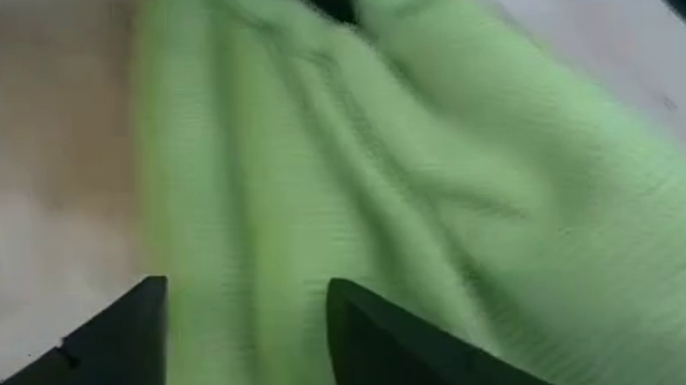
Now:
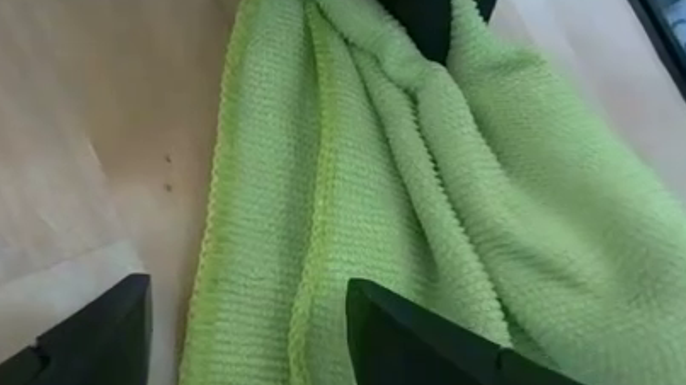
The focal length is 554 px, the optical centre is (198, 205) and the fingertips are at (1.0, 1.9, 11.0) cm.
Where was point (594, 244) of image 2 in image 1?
[529, 168]
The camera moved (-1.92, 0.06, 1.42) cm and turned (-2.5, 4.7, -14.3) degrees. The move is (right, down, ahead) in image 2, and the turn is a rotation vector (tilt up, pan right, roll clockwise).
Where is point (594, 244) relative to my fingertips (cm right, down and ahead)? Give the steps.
In image 1: (529, 168)
Lens distortion: small
Without the rotation = (529, 168) rotated by (2.5, -4.7, 14.3) degrees = (473, 220)
Disparity in x = 473 - 594 = -121 px
Pixels from centre = 473 - 198 = 275 px
Depth = (focal length × move right - pixels from centre × move ahead) / disparity = (554 × (-1.92) - 275 × 1.42) / (-121) = (-1063.68 - 390.5) / (-121) = -1454.18 / (-121) = 12.0 cm
Right of the camera = (x - centre x) × depth / focal length = (594 - 198) × 12.0 / 554 = 8.6 cm
Down from the camera = (y - centre y) × depth / focal length = (244 - 205) × 12.0 / 554 = 0.8 cm
Offset = (right, down, depth) - fingertips = (8.6, 0.8, 12.0) - (1.0, 1.9, 11.0) = (7.6, -1.1, 1.0) cm
Would the fingertips close on that exact spot? no
